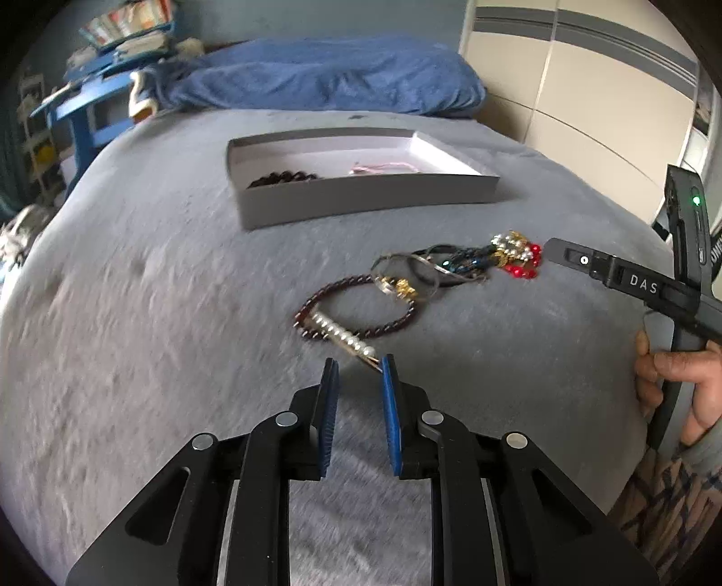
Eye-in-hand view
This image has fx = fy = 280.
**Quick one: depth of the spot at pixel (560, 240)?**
16.7 centimeters

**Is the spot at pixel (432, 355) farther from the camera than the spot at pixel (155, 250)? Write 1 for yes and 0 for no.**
0

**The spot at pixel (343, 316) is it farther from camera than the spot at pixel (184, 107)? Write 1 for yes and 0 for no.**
0

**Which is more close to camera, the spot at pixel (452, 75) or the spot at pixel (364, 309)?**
The spot at pixel (364, 309)

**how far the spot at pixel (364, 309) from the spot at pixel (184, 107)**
100.6 centimeters

